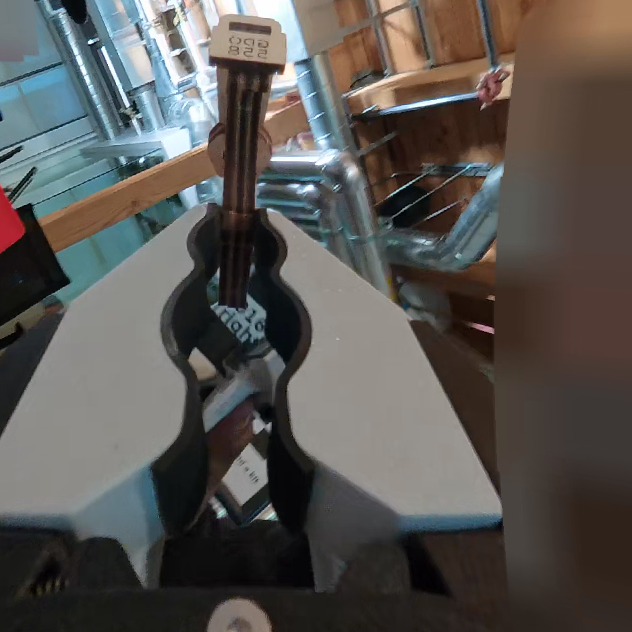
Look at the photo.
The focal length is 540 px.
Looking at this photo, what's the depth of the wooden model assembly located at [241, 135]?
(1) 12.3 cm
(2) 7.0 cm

1

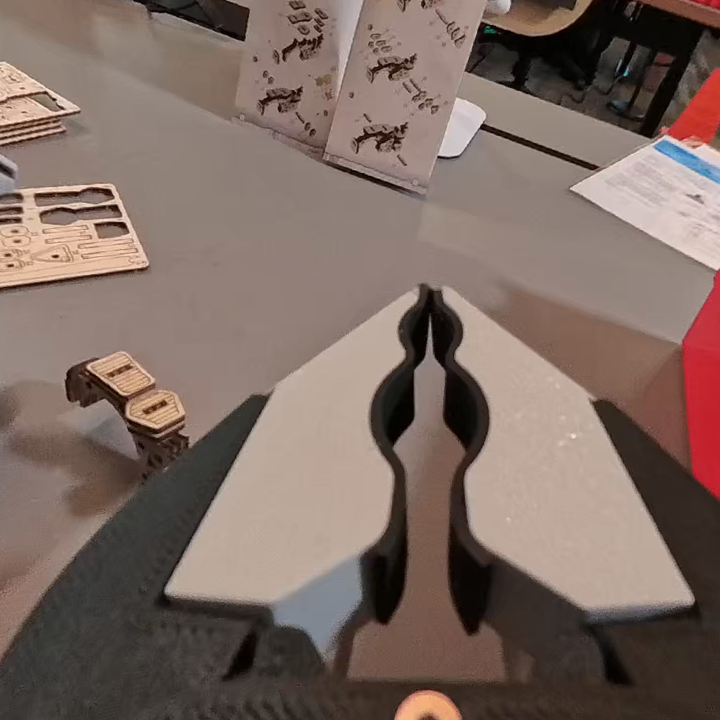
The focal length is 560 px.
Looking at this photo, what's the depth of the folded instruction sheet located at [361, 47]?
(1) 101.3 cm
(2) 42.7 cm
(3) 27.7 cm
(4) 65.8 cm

2

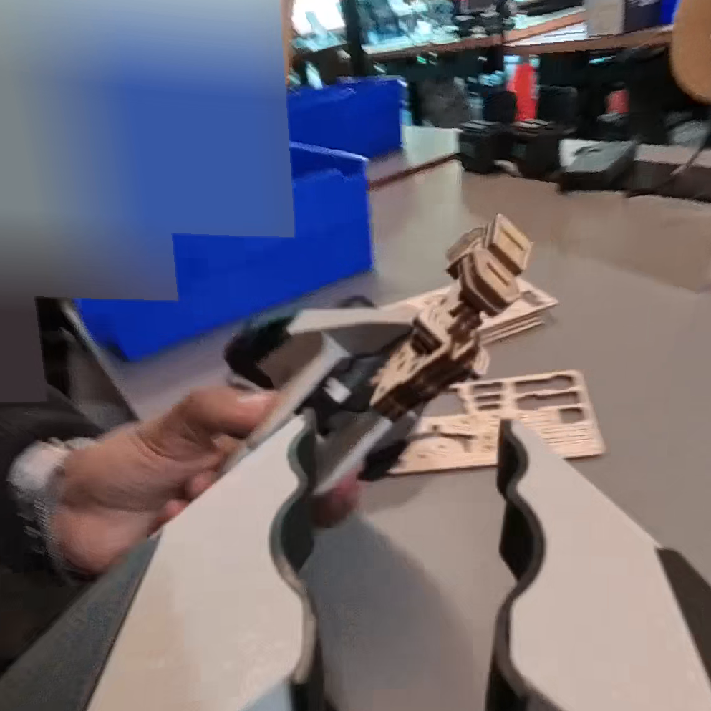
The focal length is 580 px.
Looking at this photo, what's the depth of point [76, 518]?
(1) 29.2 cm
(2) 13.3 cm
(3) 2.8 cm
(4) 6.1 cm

1

